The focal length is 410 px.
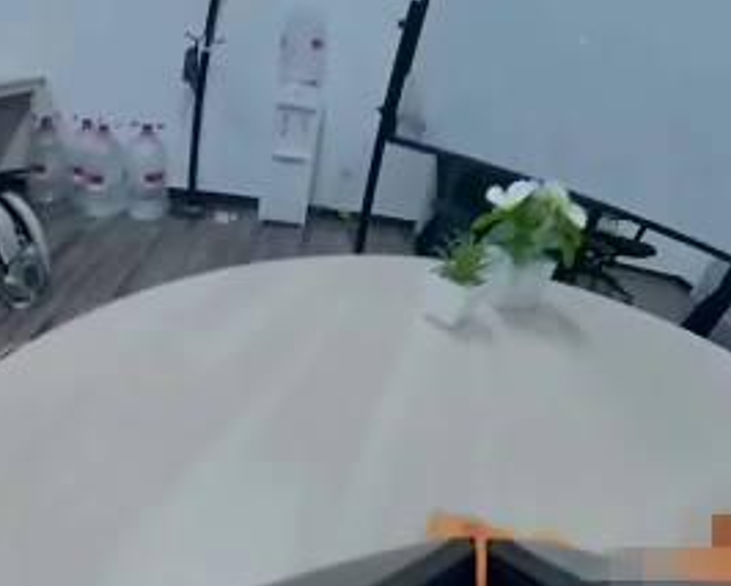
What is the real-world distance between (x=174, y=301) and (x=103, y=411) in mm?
139

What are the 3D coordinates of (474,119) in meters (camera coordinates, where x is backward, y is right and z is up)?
(-0.900, 0.232, 0.401)

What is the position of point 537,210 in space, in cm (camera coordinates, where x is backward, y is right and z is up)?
(-40.3, 17.4, 8.9)

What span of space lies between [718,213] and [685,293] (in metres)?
3.455

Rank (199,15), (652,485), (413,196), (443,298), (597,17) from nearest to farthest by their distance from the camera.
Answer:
(652,485)
(443,298)
(597,17)
(199,15)
(413,196)

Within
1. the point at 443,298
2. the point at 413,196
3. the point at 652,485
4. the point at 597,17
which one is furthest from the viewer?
the point at 413,196

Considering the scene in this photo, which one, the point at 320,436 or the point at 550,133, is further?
the point at 550,133

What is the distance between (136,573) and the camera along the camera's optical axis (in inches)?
6.23

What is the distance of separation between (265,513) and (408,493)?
0.078 m

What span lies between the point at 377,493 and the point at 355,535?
3.0 centimetres

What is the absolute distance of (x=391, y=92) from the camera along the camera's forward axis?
0.928 meters

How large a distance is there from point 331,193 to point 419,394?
8.569 ft

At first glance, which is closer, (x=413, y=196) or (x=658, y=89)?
(x=658, y=89)

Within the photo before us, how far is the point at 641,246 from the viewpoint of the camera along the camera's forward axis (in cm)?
247.4

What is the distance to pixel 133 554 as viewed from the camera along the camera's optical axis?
0.166 metres

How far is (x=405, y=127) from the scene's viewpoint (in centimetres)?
96.2

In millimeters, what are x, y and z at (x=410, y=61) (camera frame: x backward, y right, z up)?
(-902, 83, 529)

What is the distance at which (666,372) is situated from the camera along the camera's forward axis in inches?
15.34

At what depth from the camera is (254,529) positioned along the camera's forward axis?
0.616 feet

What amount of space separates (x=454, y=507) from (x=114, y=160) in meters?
2.805

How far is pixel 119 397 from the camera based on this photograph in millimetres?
253

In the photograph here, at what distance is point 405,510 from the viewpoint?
20.7 cm

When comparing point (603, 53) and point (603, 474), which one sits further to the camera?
point (603, 53)
